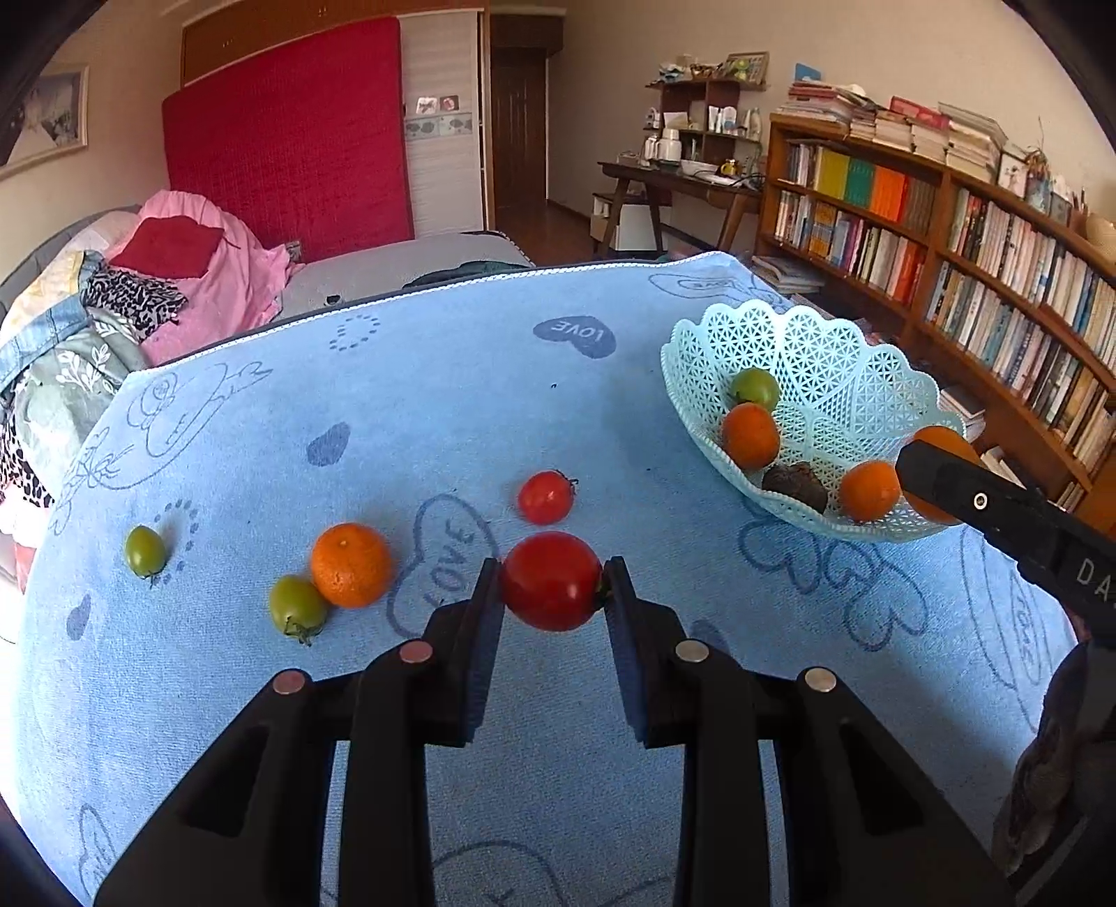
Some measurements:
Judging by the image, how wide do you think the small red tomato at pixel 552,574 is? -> approx. 26 mm
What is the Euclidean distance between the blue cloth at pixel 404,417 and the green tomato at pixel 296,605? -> approx. 151 mm
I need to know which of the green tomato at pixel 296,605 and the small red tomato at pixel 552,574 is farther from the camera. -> the green tomato
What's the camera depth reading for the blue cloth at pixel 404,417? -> approx. 273 mm
